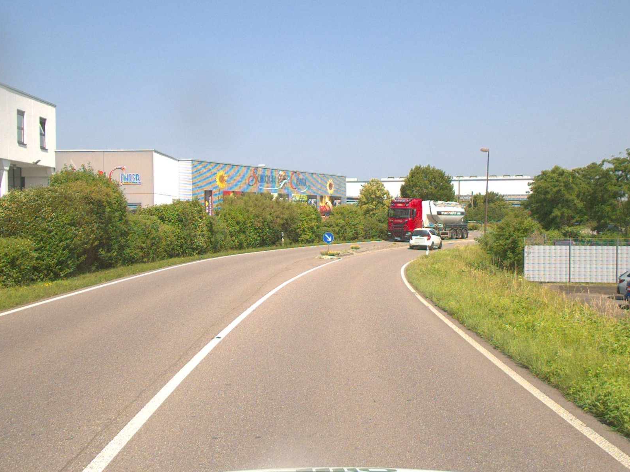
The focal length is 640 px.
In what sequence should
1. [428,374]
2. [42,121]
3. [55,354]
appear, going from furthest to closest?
[42,121], [55,354], [428,374]

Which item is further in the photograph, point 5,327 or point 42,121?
point 42,121

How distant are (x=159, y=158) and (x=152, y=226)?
83.3 feet

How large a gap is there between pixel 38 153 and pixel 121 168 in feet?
19.0

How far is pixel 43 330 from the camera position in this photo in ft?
30.6

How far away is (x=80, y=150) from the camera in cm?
4791

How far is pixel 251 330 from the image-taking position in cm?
982

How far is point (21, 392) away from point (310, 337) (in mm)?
4384

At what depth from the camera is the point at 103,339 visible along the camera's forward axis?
28.8ft

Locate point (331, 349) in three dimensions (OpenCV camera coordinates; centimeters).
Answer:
(22, 144, 851)

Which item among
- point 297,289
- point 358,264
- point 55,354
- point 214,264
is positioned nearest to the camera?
point 55,354

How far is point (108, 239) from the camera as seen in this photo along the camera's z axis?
813 inches

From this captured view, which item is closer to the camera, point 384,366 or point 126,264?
point 384,366

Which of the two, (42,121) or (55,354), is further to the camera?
(42,121)

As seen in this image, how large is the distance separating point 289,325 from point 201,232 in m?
21.9

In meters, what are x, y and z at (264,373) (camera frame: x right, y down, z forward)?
(-0.55, 1.42, 6.88)

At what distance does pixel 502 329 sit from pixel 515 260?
30.4m

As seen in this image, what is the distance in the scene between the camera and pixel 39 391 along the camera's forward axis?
5951mm

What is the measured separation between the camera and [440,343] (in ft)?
29.9

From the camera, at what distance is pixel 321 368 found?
7196mm

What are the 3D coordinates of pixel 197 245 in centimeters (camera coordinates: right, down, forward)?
(-576, 45, 3110)

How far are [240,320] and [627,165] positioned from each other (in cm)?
6285

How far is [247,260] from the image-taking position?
29.6 meters
